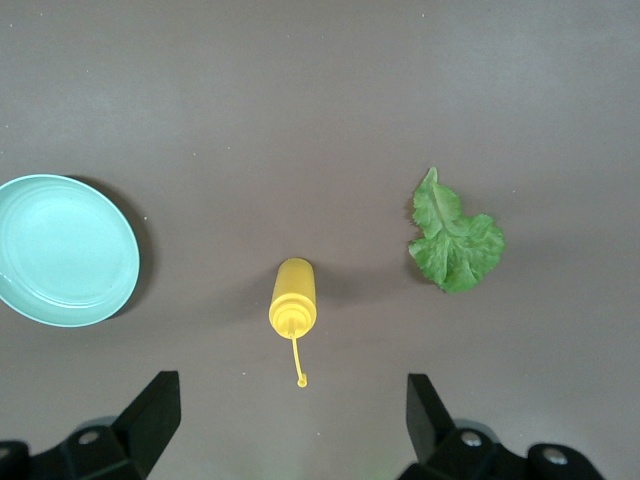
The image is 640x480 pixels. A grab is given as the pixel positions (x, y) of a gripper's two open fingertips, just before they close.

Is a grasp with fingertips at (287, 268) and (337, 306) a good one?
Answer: No

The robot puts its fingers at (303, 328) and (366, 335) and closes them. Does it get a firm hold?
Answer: No

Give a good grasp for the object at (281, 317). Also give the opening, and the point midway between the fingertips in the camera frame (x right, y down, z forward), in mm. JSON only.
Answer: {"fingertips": [[259, 305], [325, 310]], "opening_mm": 68, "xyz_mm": [-30, 69, 400]}

